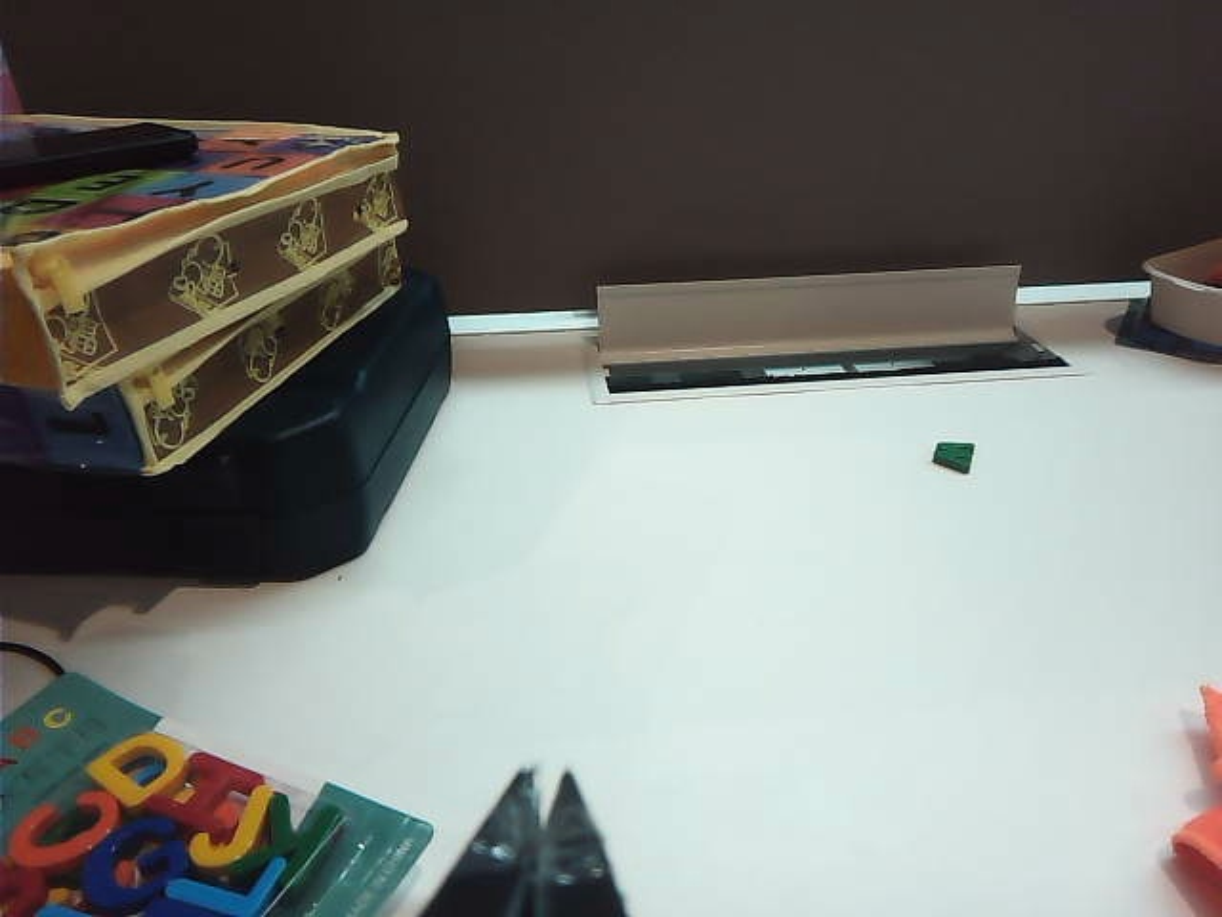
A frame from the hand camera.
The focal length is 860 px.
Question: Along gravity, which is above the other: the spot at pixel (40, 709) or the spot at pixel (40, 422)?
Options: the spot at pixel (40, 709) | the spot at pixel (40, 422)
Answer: the spot at pixel (40, 422)

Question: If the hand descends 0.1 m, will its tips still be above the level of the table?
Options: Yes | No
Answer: Yes

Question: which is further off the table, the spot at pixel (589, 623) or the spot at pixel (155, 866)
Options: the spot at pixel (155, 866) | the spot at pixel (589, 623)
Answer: the spot at pixel (155, 866)

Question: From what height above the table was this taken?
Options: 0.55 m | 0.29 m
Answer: 0.29 m

